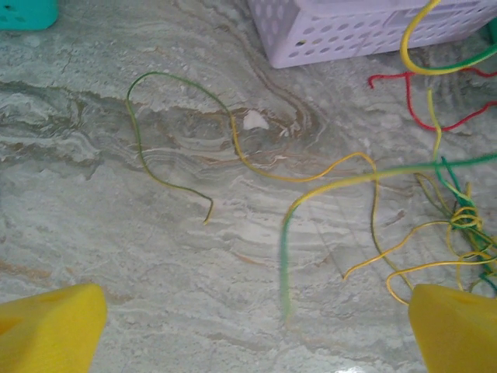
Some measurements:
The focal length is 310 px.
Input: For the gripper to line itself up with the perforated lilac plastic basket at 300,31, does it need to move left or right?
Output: Right
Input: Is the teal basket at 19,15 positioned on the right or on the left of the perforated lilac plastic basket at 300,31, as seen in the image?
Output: Left
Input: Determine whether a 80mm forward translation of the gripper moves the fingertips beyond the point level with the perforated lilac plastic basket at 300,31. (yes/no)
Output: No
